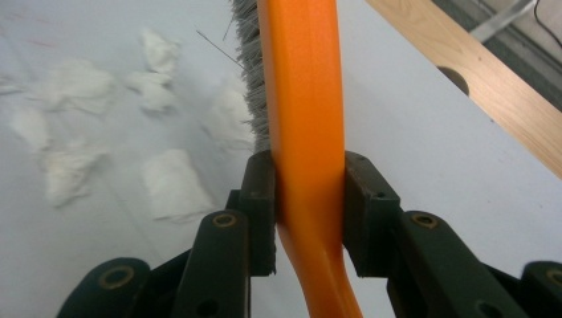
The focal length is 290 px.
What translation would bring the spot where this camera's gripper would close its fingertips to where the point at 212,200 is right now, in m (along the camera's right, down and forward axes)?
(-0.058, 0.024, 0.096)

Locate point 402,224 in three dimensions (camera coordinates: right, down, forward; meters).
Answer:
(0.030, 0.016, 0.070)

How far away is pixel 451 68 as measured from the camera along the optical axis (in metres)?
0.317

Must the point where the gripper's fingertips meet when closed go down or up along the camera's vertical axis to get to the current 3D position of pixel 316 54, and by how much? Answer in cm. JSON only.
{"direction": "up", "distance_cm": 3.6}

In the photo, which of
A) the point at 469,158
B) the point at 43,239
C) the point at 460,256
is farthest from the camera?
the point at 469,158

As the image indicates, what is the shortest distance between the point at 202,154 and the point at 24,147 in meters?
0.124

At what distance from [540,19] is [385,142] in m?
1.634

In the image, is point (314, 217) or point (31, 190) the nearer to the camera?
point (314, 217)

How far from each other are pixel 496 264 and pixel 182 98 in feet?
0.921

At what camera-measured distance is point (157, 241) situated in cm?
19.5

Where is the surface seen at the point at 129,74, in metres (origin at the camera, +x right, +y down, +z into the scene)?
(-0.125, -0.070, 0.238)

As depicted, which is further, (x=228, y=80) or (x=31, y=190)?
(x=228, y=80)

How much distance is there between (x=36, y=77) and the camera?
0.743 ft

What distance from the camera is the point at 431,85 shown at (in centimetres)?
27.7

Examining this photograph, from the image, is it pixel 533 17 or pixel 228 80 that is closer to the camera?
pixel 228 80

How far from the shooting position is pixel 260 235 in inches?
3.02

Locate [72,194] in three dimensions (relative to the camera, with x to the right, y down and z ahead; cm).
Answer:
(-14.1, 2.4, 19.4)

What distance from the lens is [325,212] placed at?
0.297 ft

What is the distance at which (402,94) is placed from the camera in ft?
0.879

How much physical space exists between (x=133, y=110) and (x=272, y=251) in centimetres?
19.6

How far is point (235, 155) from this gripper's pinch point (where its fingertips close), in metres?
0.120

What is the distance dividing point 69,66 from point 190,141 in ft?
0.391

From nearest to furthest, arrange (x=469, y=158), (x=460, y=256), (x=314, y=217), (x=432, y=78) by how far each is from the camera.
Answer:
1. (x=460, y=256)
2. (x=314, y=217)
3. (x=469, y=158)
4. (x=432, y=78)

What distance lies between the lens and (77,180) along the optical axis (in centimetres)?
19.6

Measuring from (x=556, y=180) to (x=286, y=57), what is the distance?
30.3 cm

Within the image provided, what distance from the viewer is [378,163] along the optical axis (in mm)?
239

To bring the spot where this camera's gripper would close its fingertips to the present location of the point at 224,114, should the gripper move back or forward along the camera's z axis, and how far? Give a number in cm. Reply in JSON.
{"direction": "forward", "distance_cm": 11.3}
